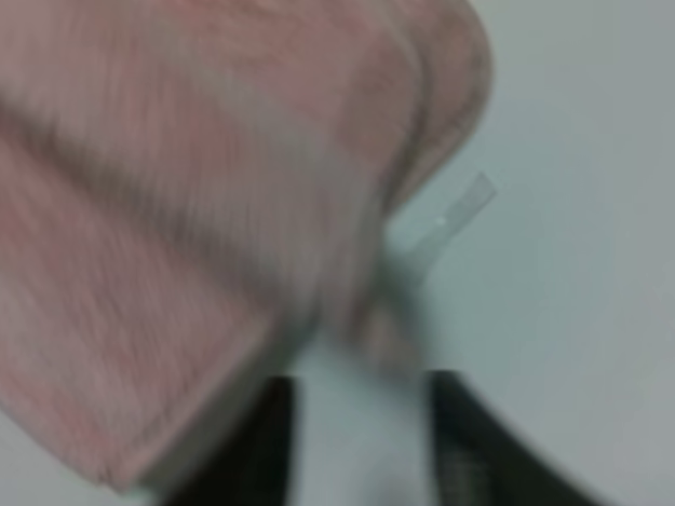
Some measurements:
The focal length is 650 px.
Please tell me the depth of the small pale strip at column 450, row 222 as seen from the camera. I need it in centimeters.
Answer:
21.0
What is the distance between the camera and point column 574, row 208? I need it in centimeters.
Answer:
21.3
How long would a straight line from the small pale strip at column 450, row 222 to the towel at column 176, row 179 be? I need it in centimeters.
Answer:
8.8
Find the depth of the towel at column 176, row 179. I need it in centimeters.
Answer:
17.4
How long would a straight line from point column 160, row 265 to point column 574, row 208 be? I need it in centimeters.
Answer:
13.1
